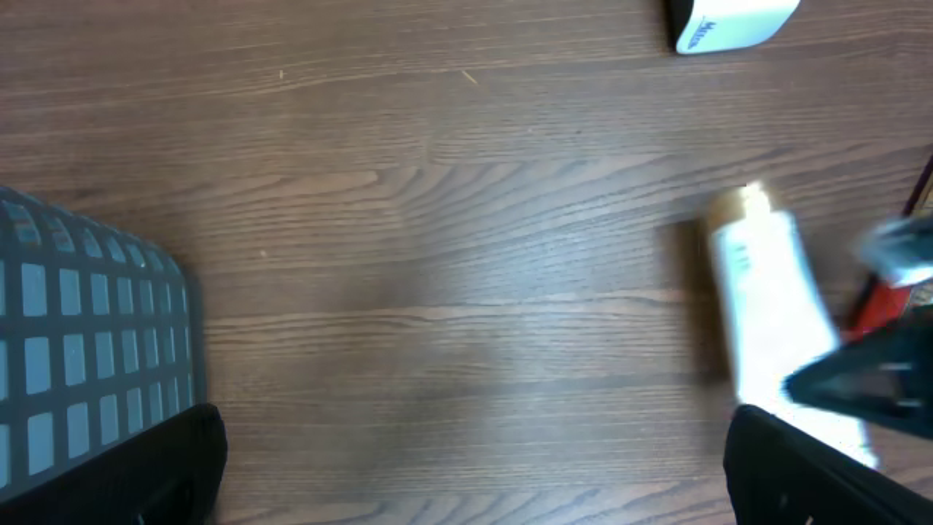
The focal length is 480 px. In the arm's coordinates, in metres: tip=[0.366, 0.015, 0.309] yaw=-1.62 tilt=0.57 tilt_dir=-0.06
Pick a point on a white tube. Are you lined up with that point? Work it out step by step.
White tube: at (782, 334)
Going straight down, the gripper lands at: (464, 344)
Offset right in the picture ≈ 0.223 m
Offset up in the picture ≈ 0.013 m
Picture right, in the arm's axes = (cos(yaw), sin(yaw)) = (cos(-1.62), sin(-1.62)) = (-0.049, -0.999)
Picture up, in the arm's axes = (-sin(yaw), cos(yaw)) = (0.999, -0.049)
Move = offset right × picture right + offset up × picture up = 0.223 × (-0.049, -0.999) + 0.013 × (0.999, -0.049) = (0.002, -0.223) m
Target = tip + move = (0.366, 0.015) + (0.002, -0.223) = (0.368, -0.208) m
Length of the move = √(0.002² + (-0.223)²) = 0.223 m
Lined up (within 0.02 m)? 0.223 ≥ 0.02, so no
